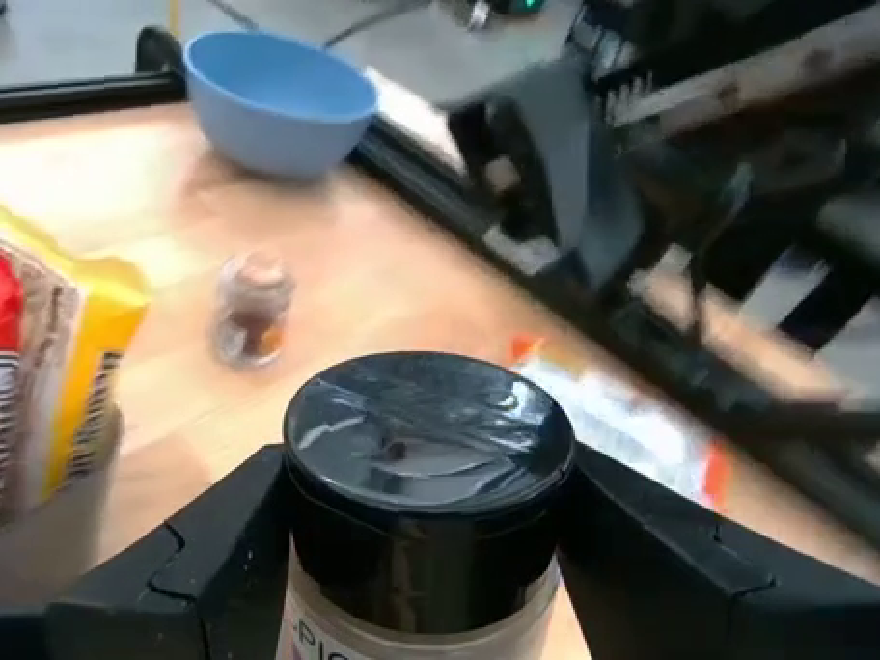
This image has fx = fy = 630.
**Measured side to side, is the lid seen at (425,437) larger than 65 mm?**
nope

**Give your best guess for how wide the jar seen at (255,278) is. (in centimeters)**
around 3.5 cm

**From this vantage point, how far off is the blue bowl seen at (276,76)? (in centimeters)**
around 53.4 cm

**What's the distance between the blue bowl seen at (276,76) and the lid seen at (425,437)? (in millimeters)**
around 513 mm

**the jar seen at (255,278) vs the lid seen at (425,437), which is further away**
the jar

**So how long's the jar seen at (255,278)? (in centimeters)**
around 6.4 cm

